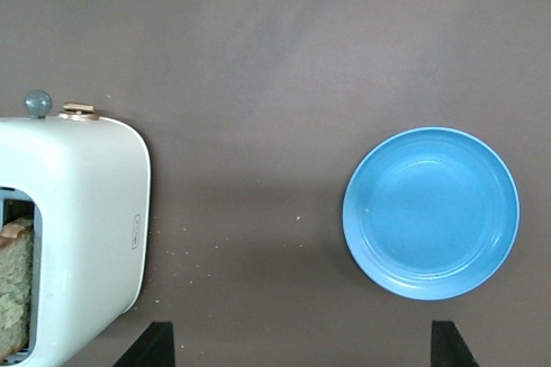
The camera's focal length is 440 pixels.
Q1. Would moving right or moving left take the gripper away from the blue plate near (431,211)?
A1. left

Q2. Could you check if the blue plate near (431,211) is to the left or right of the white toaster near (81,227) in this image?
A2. right

